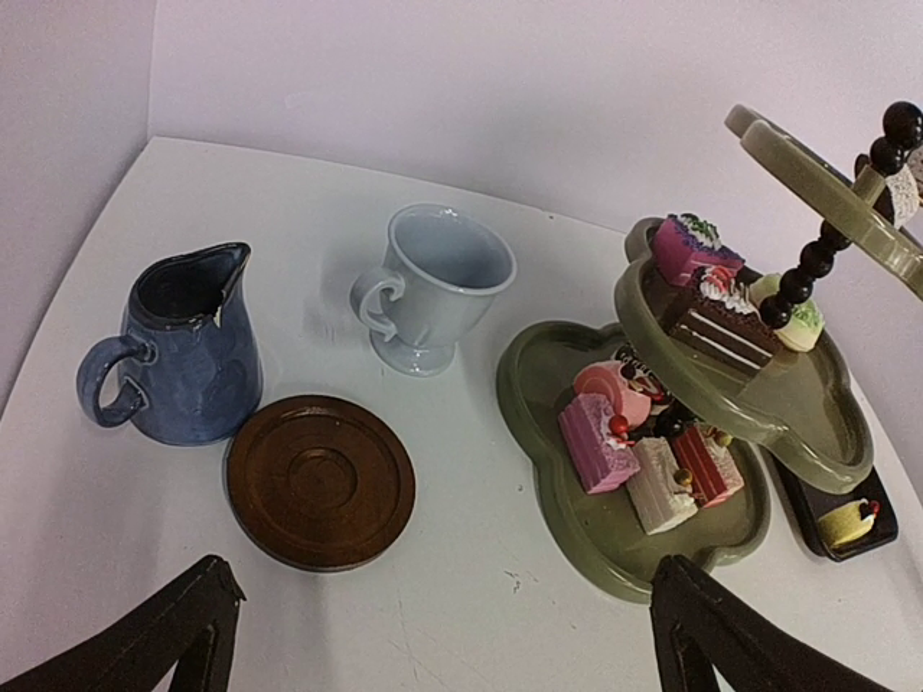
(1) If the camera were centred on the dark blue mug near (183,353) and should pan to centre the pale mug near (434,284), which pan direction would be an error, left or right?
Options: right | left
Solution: left
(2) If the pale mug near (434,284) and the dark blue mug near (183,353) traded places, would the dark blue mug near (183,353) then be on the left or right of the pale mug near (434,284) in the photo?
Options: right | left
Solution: right
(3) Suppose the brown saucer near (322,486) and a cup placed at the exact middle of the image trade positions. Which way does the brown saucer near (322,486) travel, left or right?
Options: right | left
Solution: right
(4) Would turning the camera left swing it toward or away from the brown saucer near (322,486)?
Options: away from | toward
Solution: toward
